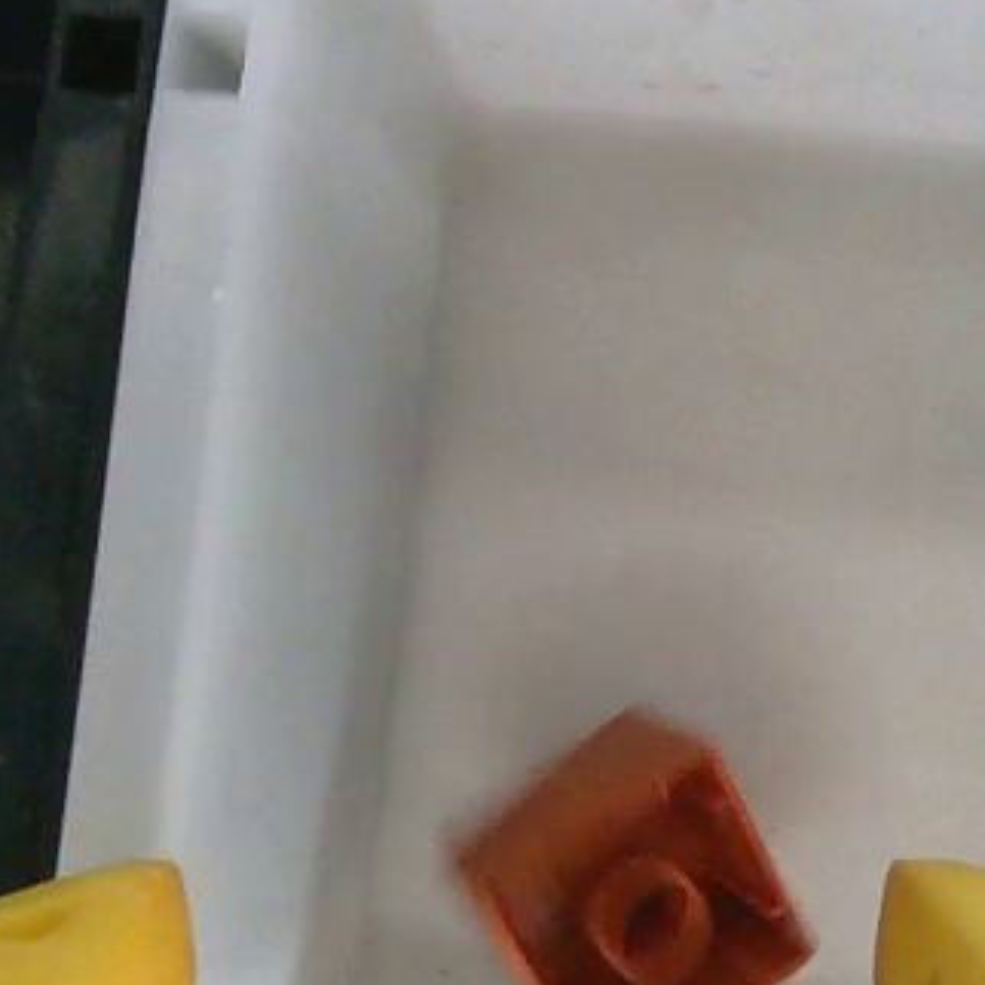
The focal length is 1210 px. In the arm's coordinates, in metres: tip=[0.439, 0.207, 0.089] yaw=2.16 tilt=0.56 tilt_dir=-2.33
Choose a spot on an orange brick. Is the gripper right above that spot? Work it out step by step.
Orange brick: pixel (631, 928)
Going straight down, the gripper lands at: (594, 790)
Gap right in the picture: about 0.005 m
Gap up in the picture: about -0.016 m
Picture right, in the arm's axes = (cos(yaw), sin(yaw)) = (cos(2.16), sin(2.16)) = (-0.556, 0.831)
Picture up, in the arm's axes = (-sin(yaw), cos(yaw)) = (-0.831, -0.556)
Move = gap right * picture right + gap up * picture up = 0.005 * (-0.556, 0.831) + (-0.016) * (-0.831, -0.556) = (0.011, 0.013) m
Goal = tip + move = (0.439, 0.207) + (0.011, 0.013) = (0.450, 0.220) m
Length of the move = sqrt(0.011^2 + 0.013^2) = 0.017 m
Lined up (within 0.02 m)? 0.017 < 0.02, so yes
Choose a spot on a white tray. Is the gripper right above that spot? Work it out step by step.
White tray: pixel (772, 334)
Going straight down, the gripper lands at: (594, 790)
Gap right in the picture: about 0.025 m
Gap up in the picture: about 0.060 m
Picture right, in the arm's axes = (cos(yaw), sin(yaw)) = (cos(2.16), sin(2.16)) = (-0.556, 0.831)
Picture up, in the arm's axes = (-sin(yaw), cos(yaw)) = (-0.831, -0.556)
Move = gap right * picture right + gap up * picture up = 0.025 * (-0.556, 0.831) + 0.060 * (-0.831, -0.556) = (-0.064, -0.013) m
Goal = tip + move = (0.439, 0.207) + (-0.064, -0.013) = (0.375, 0.194) m
Length of the move = sqrt((-0.064)^2 + (-0.013)^2) = 0.065 m
Lined up (within 0.02 m)? 0.065 >= 0.02, so no
